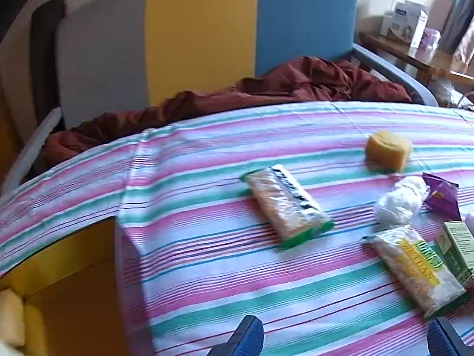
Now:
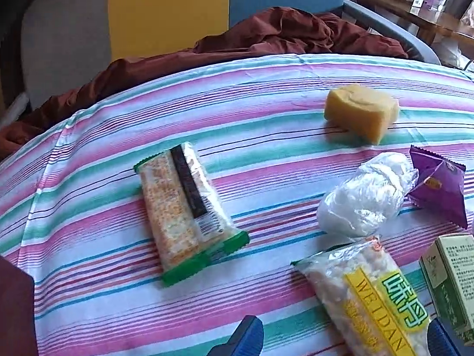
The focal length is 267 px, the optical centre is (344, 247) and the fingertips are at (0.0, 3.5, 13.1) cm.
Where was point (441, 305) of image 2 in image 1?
[449, 263]
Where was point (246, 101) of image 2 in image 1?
[307, 139]
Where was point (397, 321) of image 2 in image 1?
[427, 264]
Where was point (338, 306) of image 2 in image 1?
[394, 258]
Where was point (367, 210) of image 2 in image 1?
[403, 208]
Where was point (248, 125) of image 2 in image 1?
[313, 157]
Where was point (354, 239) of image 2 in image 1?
[396, 225]
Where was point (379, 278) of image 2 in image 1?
[414, 243]
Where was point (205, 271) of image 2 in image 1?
[307, 243]
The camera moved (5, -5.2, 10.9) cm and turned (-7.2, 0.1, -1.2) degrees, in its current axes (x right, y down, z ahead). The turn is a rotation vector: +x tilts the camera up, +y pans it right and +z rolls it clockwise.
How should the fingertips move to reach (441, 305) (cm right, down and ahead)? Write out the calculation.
Match in image 1: (449, 263)
Lens distortion: small
Corrected for the turn = (449, 263) rotated by (7.2, -0.1, 1.2) degrees = (448, 232)
Parallax in y = 232 − 305 = -73 px
Pixels from centre = 232 − 247 = -15 px
Depth = (focal length × move down − pixels from centre × move ahead) / parallax = (267 × (-5.2) − (-15) × 10.9) / (-73) = (-1388.4 − (-163.5)) / (-73) = -1224.9 / (-73) = 16.8 cm
Right of the camera ≈ 6.5 cm
Down from the camera ≈ 4.0 cm
From the fingertips = (right, down, depth) − fingertips = (6.5, 4.0, 16.8) − (0.0, 3.5, 13.1) = (6.5, 0.5, 3.7) cm
Between the fingers? no
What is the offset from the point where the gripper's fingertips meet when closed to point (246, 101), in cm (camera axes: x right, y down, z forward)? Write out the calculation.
Match in image 1: (307, 139)
Lens distortion: too large to triangulate
Depth ≈ 23.2 cm
Right of the camera ≈ -10.1 cm
Down from the camera ≈ -15.0 cm
From the fingertips = (right, down, depth) − fingertips = (-10.1, -15.0, 23.2) − (0.0, 3.5, 13.1) = (-10.1, -18.5, 10.1) cm
Between the fingers? no
